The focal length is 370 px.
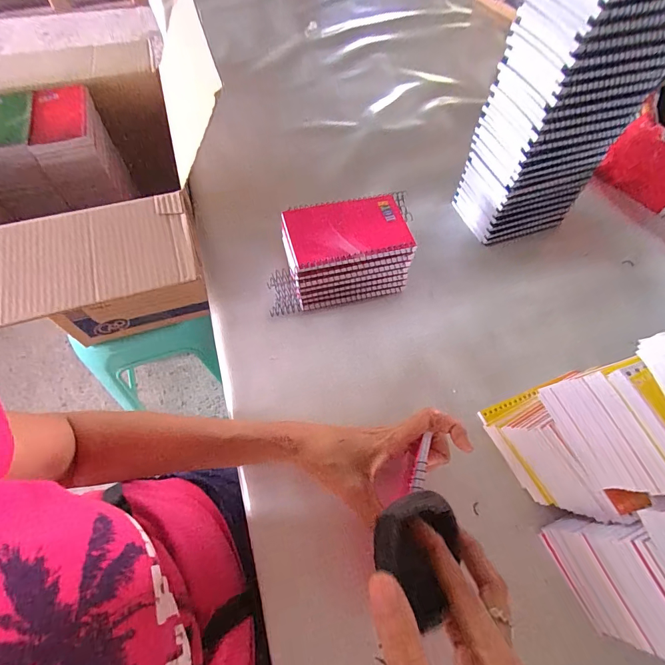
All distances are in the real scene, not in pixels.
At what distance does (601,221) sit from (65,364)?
1445 mm

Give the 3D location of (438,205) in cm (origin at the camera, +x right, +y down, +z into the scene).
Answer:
(15.5, -18.5, 54.0)

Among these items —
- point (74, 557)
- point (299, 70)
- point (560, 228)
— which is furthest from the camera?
point (299, 70)

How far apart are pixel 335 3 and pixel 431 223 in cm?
60.7

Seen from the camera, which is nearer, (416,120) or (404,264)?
(404,264)

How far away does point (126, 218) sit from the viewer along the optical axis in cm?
45.3

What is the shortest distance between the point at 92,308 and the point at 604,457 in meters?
0.677

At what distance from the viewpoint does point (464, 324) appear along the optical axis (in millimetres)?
439

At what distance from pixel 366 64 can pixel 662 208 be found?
0.547 metres

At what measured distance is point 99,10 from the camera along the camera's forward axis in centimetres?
190.9

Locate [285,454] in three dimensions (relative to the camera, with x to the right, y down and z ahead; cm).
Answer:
(-4.1, 10.5, 32.1)

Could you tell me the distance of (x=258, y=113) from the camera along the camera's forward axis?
0.618 meters

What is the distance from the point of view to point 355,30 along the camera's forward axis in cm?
71.9

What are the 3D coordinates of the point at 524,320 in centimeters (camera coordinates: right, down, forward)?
(22.9, -1.5, 44.3)

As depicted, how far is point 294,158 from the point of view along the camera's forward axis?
0.586 metres

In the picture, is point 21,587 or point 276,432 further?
point 276,432

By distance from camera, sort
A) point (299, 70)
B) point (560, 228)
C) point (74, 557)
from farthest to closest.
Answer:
point (299, 70) → point (560, 228) → point (74, 557)

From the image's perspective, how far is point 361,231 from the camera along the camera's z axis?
40.8 centimetres

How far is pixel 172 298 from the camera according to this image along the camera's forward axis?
632 millimetres

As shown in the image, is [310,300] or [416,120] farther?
[416,120]

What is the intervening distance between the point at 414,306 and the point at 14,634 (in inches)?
15.99

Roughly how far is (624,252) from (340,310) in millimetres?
396

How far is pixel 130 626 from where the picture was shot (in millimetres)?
215
